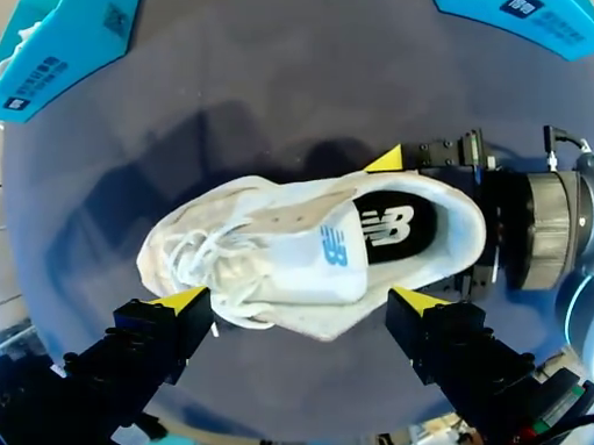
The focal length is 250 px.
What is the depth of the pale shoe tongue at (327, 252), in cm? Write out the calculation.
Actual size ~ 6.7 cm
Edges: (259, 252), (365, 252)
Size in the image = 365 - 259 = 106 px
Distance from the camera = focal length * actual size / size in the image = 250 * 6.7 / 106 = 15.8 cm
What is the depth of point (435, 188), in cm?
13.7
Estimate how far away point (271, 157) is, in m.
0.231
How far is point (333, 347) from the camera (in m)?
0.246
